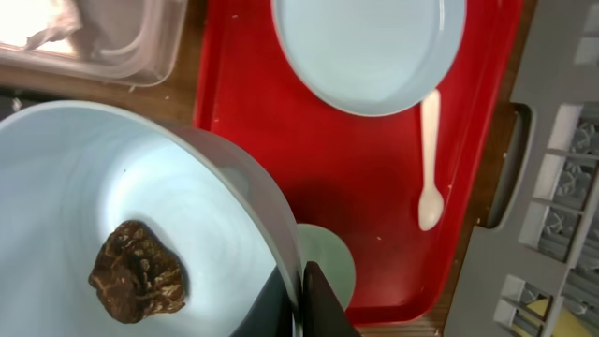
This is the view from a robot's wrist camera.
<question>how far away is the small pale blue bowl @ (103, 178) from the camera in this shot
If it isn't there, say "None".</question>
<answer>The depth is 0.119 meters.</answer>
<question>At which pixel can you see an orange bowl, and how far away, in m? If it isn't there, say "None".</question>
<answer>None</answer>
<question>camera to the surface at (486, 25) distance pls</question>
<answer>It's 0.315 meters away.</answer>
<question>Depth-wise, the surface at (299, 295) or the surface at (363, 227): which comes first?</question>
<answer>Looks like the surface at (299, 295).</answer>
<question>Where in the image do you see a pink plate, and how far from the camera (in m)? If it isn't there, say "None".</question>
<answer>None</answer>
